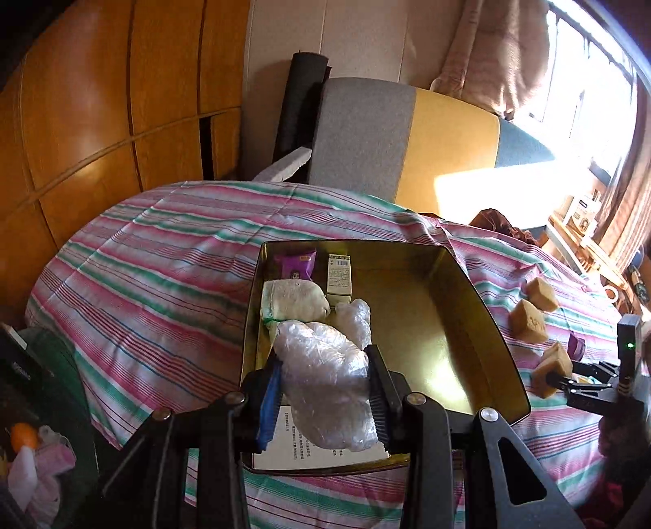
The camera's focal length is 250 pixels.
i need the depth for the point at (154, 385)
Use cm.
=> 21.0 cm
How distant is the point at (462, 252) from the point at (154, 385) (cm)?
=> 55.3 cm
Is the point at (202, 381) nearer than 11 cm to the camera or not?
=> no
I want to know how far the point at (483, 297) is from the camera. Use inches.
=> 14.2 in
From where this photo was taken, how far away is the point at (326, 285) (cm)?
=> 33.3 cm
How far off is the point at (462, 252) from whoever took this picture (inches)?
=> 17.8 in
